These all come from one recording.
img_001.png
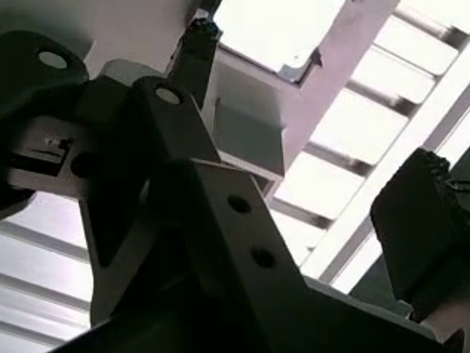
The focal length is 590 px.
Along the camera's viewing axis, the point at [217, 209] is 83 mm out.
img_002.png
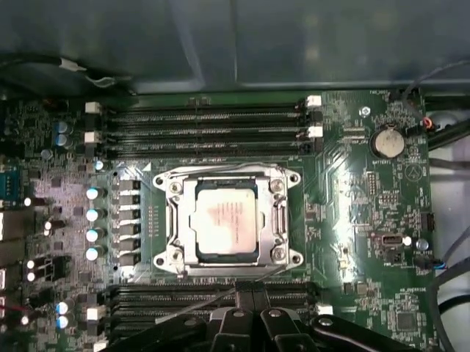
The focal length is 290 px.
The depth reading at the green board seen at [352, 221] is 202 mm.
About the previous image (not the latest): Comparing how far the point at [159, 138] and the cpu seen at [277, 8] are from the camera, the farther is the cpu seen at [277, 8].
